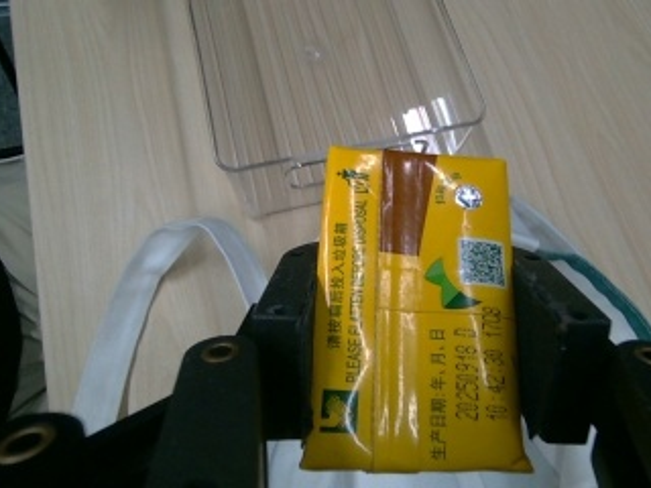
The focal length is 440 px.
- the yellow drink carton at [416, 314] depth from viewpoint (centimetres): 8
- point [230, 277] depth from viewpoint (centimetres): 30
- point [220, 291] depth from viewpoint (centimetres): 30
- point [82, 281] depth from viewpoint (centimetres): 30
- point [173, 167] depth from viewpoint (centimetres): 32
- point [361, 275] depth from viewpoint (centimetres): 8
